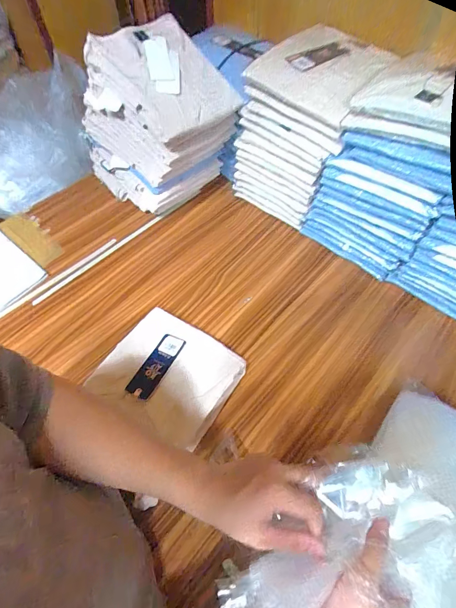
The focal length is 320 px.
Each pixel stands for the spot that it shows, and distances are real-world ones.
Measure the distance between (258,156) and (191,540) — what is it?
69.9cm

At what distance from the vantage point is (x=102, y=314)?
66.0 cm

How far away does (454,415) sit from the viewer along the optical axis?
0.478 metres

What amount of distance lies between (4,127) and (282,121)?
1271 mm

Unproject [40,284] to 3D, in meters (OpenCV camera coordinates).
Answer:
(-0.404, -0.042, 0.700)

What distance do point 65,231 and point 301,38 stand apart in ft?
2.115

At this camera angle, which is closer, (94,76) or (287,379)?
(287,379)

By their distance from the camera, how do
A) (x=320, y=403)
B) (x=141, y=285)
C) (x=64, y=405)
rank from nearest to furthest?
(x=64, y=405)
(x=320, y=403)
(x=141, y=285)

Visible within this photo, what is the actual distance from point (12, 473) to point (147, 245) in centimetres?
56.6

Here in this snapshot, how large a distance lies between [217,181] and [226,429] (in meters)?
0.612

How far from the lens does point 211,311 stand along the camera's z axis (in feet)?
2.135

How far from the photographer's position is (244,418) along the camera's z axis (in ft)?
1.738

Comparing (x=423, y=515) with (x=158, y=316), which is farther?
(x=158, y=316)

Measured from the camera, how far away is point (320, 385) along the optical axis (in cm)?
55.0

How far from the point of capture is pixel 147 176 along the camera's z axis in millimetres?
701

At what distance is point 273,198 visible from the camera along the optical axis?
748 mm

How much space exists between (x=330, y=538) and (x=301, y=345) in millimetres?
313

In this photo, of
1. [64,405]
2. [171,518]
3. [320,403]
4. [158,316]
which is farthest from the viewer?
[158,316]

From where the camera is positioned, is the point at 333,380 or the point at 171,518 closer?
the point at 171,518

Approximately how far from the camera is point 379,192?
563 mm

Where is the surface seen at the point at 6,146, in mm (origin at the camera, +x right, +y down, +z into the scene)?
(-898, -635, 1309)

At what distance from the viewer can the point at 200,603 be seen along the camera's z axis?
1.338 ft

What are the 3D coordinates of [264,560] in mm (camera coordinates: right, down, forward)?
(38, 267, 338)
